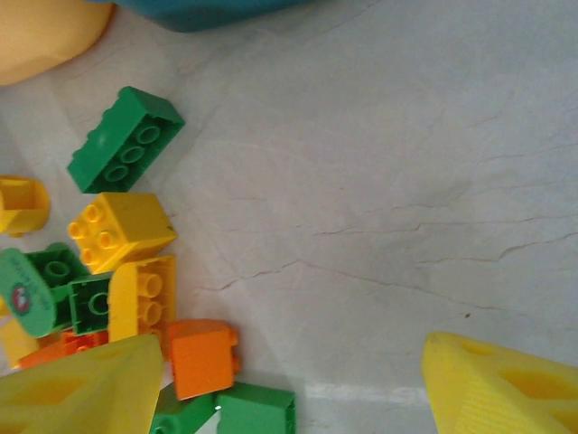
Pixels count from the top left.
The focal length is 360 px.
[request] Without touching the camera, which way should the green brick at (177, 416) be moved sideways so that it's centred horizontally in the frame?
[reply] right
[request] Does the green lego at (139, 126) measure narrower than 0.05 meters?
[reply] yes
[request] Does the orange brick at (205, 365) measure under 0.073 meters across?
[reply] yes
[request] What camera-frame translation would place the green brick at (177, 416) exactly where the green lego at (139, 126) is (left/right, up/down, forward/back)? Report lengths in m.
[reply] 0.025 meters to the left, then 0.144 meters up, then 0.018 meters forward
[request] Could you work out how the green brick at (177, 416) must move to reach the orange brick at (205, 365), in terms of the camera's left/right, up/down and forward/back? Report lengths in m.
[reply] 0.012 meters to the right, then 0.021 meters up, then 0.010 meters forward
